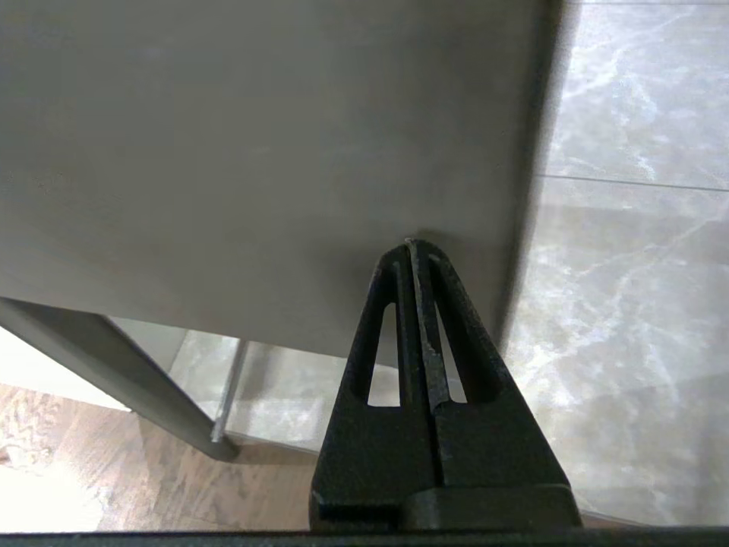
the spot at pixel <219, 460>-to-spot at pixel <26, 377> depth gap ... 12.5 centimetres
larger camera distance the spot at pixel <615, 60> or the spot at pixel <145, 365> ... the spot at pixel <615, 60>
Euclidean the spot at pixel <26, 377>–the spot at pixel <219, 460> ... 41.8 centimetres
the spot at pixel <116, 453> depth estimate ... 78.7 centimetres
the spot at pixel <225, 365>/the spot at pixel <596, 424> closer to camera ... the spot at pixel <596, 424>
